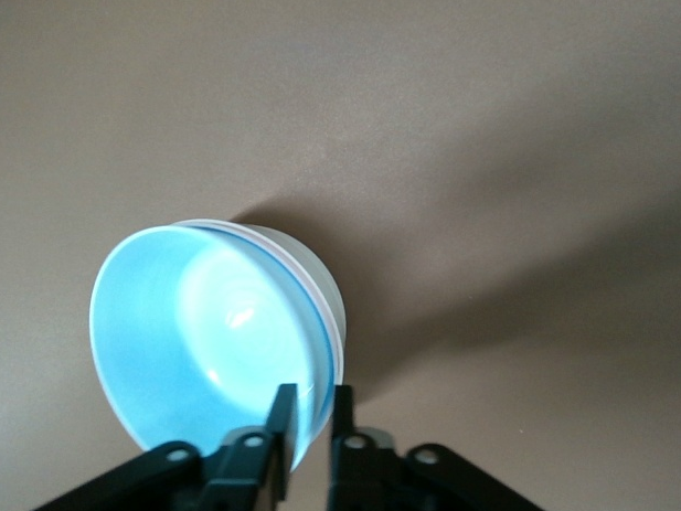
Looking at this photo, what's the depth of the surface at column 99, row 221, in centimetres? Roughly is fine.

Somewhere near 26 centimetres.

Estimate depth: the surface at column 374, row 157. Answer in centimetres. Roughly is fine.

About 21 centimetres.

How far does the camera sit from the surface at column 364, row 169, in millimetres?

209 millimetres, roughly.

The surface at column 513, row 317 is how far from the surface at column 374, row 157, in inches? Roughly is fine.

Estimated: 4 inches.

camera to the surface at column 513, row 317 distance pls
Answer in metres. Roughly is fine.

It's about 0.20 metres away.

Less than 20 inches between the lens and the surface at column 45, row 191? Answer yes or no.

yes

